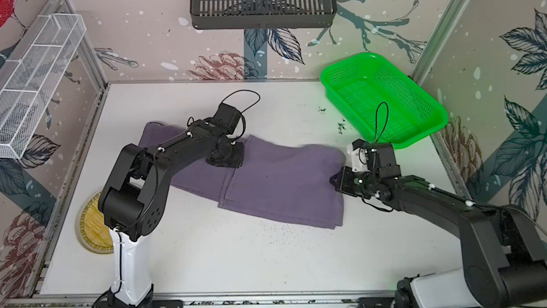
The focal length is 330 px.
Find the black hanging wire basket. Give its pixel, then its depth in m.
(215, 4), 0.973 m
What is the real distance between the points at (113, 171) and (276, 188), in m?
0.514
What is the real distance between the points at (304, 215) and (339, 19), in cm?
63.8
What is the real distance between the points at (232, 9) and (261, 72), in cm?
28.1
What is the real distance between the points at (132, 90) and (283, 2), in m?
0.649
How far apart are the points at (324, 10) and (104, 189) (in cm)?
75.8
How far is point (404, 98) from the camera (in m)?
1.134
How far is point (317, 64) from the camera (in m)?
1.238
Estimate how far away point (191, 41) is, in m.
1.179
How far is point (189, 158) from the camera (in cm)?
64.8
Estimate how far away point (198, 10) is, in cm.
97.0
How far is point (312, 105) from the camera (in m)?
1.172
